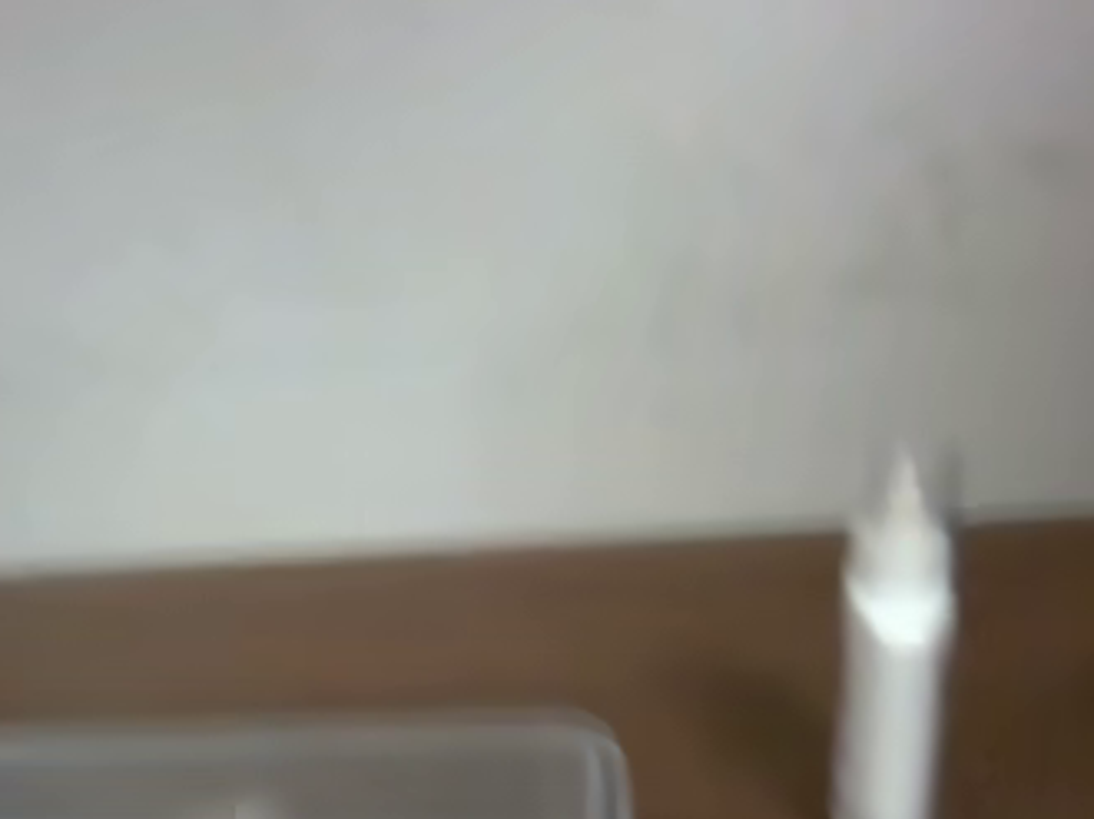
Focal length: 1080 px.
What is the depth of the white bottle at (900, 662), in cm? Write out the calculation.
Real size ≈ 3.0 cm
Opposite edges: (843, 660), (949, 665)
Size in pixels = √((949 − 843)² + (665 − 660)²) = 106 px
Distance from the camera = focal length × real size / size in pixels = 1080 × 3.0 / 106 = 30.6 cm
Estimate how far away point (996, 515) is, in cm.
59.0
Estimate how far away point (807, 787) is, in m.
0.40
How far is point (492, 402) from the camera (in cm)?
60.9
